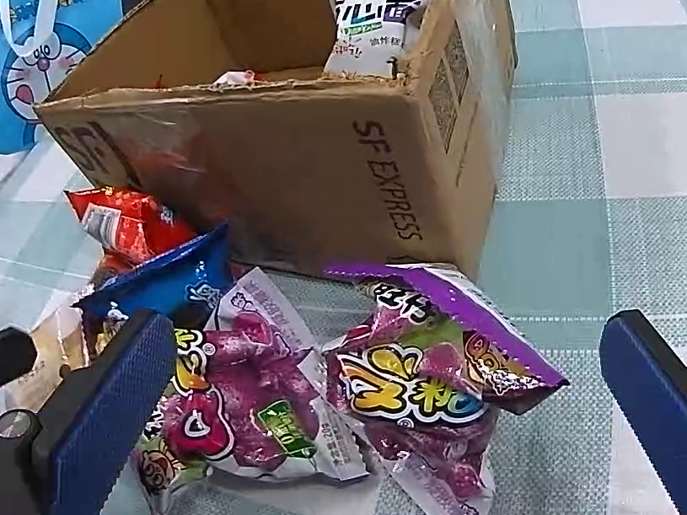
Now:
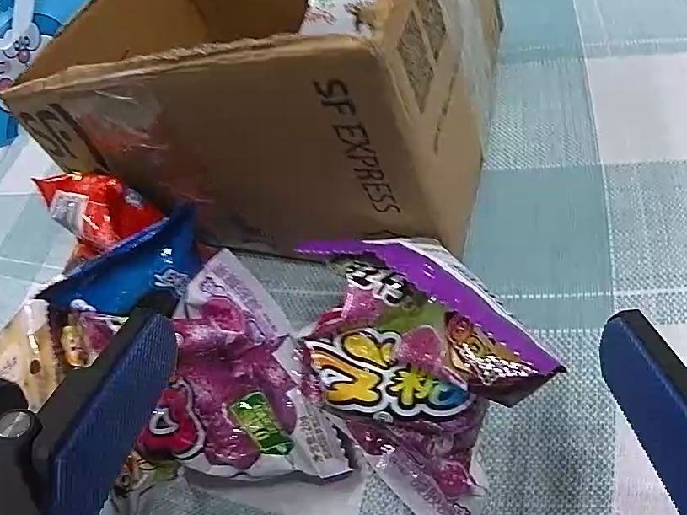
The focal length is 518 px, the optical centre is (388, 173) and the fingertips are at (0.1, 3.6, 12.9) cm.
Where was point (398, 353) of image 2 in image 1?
[419, 367]
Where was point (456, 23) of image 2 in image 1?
[478, 66]
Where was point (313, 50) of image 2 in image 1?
[353, 93]
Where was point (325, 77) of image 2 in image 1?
[364, 118]
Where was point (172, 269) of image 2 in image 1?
[205, 284]
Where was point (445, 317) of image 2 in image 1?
[463, 335]
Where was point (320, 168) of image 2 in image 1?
[351, 197]
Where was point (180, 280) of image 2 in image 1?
[213, 294]
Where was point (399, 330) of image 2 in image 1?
[421, 346]
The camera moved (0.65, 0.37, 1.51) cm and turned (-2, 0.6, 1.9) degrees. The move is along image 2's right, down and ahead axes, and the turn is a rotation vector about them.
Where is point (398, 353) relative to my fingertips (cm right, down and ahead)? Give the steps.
Match in image 1: (419, 367)
Lens distortion: too large to triangulate
Depth by eye: about 11.6 cm
Right of the camera: about 0.2 cm
Down from the camera: about 4.2 cm
From the fingertips = (right, down, depth) - fingertips = (0.2, 4.2, 11.6) - (0.1, 3.6, 12.9) = (0.1, 0.6, -1.3) cm
Between the fingers? yes
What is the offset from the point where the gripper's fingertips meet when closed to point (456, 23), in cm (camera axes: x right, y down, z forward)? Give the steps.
Match in image 1: (478, 66)
Lens distortion: too large to triangulate
Depth by eye: about 17.6 cm
Right of the camera: about 2.4 cm
Down from the camera: about -5.3 cm
From the fingertips = (right, down, depth) - fingertips = (2.4, -5.3, 17.6) - (0.1, 3.6, 12.9) = (2.3, -8.9, 4.7) cm
Between the fingers? no
